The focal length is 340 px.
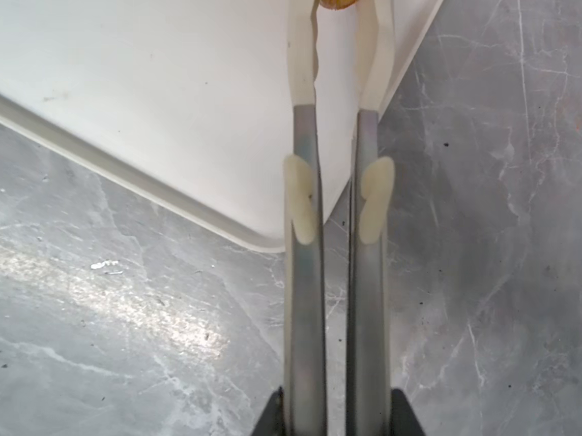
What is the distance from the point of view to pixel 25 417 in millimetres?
190

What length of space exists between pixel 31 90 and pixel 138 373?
140 millimetres

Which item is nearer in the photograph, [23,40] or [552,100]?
[23,40]

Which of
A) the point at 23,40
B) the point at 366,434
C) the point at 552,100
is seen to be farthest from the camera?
the point at 552,100

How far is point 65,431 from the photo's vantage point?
0.195 metres

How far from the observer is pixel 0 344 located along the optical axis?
0.182 meters

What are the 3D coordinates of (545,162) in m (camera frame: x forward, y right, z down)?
(0.250, 0.204, -0.041)

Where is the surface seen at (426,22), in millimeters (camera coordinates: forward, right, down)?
(196, 82, -111)

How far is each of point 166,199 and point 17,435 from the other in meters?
0.132

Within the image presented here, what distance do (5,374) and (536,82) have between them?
1.202 feet

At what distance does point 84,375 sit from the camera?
193 millimetres

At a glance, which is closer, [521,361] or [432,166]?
[432,166]

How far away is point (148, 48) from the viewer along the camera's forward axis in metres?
0.173

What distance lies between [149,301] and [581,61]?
0.349m

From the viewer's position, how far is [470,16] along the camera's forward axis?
216 millimetres

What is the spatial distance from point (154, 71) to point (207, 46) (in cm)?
2.8

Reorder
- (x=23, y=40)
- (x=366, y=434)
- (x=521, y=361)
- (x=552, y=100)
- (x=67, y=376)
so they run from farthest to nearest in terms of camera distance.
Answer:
(x=521, y=361) → (x=552, y=100) → (x=67, y=376) → (x=23, y=40) → (x=366, y=434)

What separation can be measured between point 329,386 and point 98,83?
0.210 metres

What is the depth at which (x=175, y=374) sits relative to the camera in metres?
0.204

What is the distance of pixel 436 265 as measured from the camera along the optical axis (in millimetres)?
238

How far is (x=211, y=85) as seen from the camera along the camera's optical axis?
182 mm

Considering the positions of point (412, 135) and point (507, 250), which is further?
point (507, 250)

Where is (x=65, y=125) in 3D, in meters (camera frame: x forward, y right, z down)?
(0.172, -0.101, -0.040)
